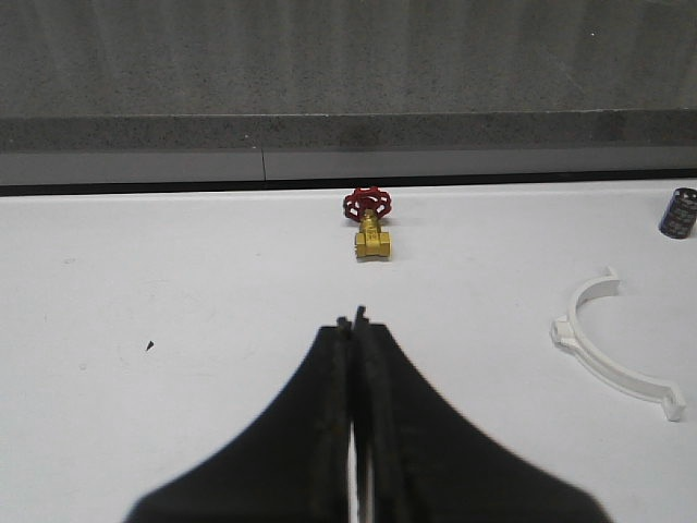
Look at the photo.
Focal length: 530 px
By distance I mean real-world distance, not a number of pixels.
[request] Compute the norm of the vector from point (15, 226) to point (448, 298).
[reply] Looks like 45.6 cm.
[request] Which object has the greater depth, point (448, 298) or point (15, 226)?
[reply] Point (15, 226) is further away.
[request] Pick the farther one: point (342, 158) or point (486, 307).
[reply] Point (342, 158) is further.
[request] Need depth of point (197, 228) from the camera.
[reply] Somewhere near 57.2 cm.
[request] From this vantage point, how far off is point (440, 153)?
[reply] Looks like 61.4 cm.
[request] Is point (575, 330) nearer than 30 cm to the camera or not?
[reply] Nope.
